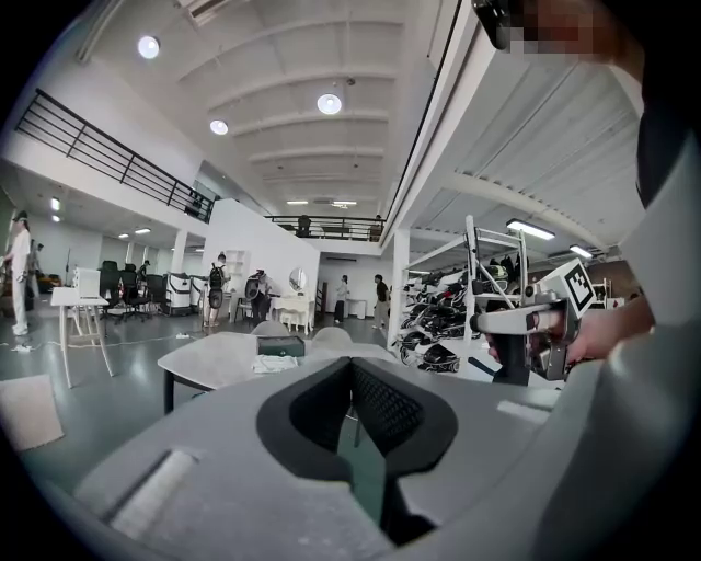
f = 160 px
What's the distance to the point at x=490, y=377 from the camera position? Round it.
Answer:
1.2 m
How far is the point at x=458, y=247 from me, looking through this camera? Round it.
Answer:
1.3 m
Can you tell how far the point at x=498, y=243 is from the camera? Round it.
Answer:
1.1 m
